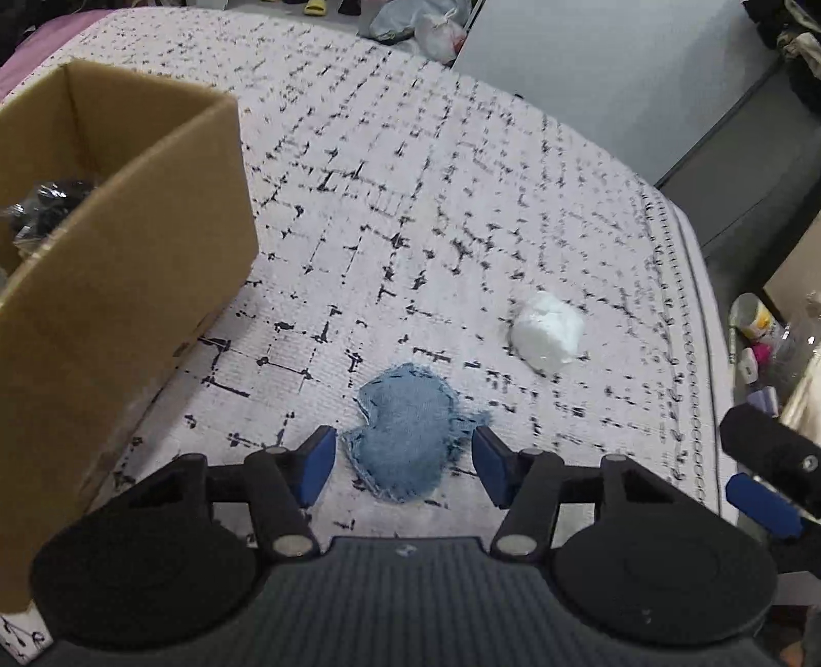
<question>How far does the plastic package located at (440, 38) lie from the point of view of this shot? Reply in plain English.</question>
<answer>Roughly 1.016 m.</answer>
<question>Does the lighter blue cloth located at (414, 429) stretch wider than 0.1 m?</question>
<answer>No.</answer>
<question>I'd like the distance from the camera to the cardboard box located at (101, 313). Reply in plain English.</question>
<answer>Close to 0.081 m.</answer>
